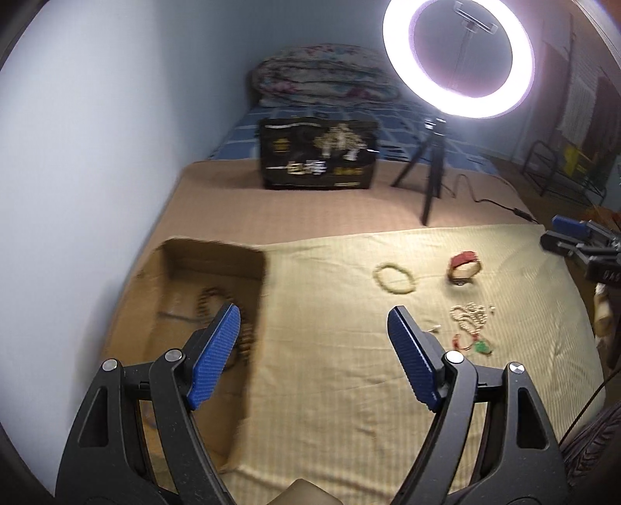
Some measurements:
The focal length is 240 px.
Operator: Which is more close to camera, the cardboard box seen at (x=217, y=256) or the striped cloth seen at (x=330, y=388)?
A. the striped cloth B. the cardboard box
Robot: A
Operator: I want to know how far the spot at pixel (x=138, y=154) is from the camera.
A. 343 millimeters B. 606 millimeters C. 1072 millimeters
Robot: A
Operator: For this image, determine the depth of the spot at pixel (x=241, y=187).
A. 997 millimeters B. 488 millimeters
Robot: B
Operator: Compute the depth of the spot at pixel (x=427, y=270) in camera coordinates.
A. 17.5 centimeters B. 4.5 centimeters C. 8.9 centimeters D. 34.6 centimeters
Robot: D
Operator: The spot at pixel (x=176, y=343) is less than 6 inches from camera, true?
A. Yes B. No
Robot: B
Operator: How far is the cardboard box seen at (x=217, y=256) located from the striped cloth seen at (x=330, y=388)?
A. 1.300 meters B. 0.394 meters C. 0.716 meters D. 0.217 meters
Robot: D
